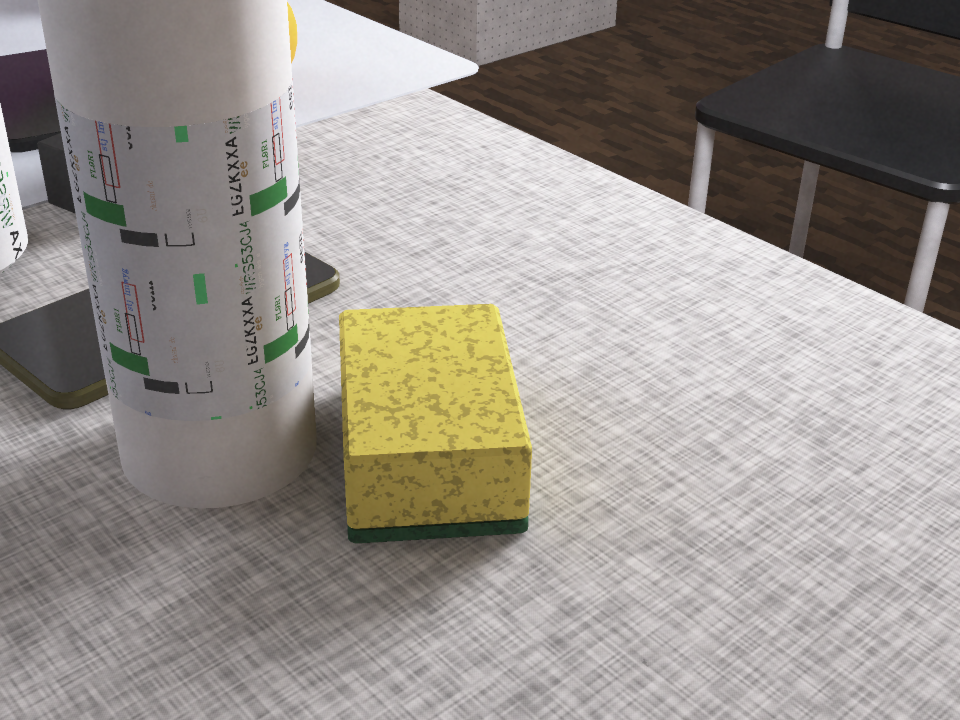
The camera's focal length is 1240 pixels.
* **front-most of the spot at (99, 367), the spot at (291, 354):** The spot at (291, 354)
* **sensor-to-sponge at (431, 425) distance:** 44 centimeters
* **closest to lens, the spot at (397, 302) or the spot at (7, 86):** The spot at (397, 302)
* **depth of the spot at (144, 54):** 36 centimeters
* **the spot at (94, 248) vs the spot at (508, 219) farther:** The spot at (508, 219)
